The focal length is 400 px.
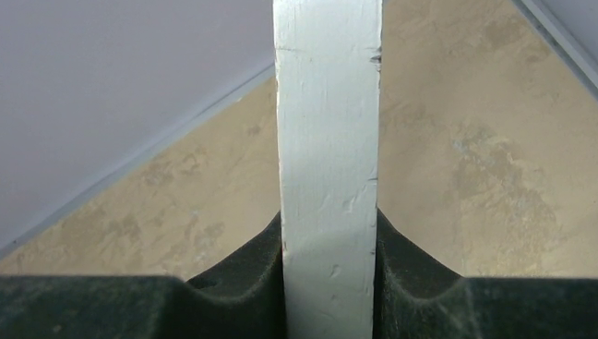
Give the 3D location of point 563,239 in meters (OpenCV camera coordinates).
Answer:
(0.281, 0.075, 0.401)

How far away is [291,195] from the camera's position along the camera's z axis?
0.281 ft

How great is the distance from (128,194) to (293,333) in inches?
27.31

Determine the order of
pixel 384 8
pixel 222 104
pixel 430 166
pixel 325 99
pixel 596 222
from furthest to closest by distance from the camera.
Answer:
pixel 222 104 > pixel 384 8 > pixel 430 166 > pixel 596 222 > pixel 325 99

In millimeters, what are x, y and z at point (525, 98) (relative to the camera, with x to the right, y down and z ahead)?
(272, -85, 456)

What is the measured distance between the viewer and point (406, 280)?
0.073 metres

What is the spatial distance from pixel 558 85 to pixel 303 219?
48.1 centimetres

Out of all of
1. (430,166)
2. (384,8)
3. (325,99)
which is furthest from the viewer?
(384,8)

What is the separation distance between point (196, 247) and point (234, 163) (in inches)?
5.50

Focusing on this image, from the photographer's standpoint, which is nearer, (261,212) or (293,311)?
(293,311)

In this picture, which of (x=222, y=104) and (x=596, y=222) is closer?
(x=596, y=222)

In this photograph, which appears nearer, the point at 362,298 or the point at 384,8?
the point at 362,298

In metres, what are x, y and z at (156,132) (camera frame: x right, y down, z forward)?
(-0.244, -0.064, 0.713)

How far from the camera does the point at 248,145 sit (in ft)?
2.064

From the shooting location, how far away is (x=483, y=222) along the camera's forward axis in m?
0.443

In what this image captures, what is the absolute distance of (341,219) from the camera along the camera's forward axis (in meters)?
0.086

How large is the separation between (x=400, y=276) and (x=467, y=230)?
416 millimetres

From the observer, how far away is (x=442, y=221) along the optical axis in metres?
0.465

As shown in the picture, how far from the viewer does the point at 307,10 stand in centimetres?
7.6

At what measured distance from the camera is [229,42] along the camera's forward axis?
598 mm

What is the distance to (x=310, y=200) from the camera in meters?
0.086

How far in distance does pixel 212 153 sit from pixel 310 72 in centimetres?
59.7

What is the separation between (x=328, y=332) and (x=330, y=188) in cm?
3.4
